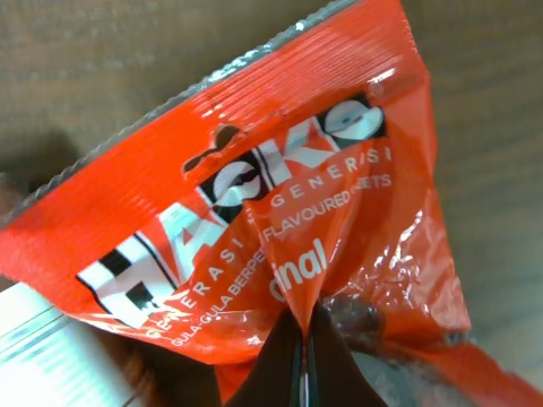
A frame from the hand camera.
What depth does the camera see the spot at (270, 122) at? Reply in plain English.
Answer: The camera is separated from the spot at (270, 122) by 92 millimetres.
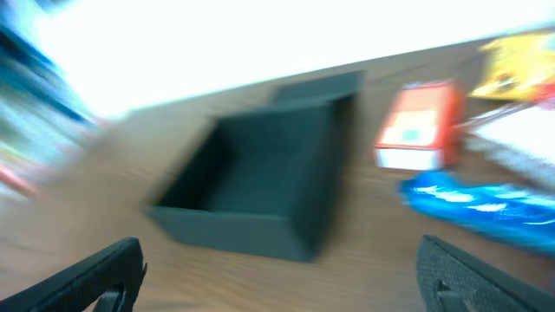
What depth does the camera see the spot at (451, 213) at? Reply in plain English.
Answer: The camera is separated from the spot at (451, 213) by 245 millimetres.
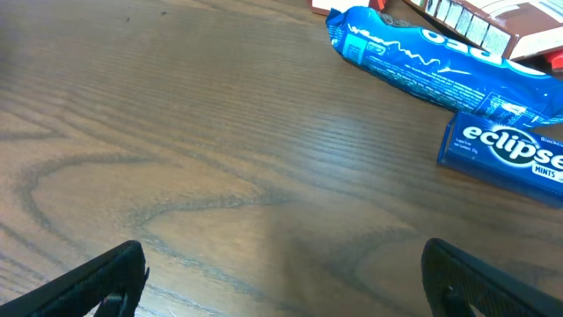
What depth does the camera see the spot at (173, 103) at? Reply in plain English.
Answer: The camera is separated from the spot at (173, 103) by 241 millimetres.
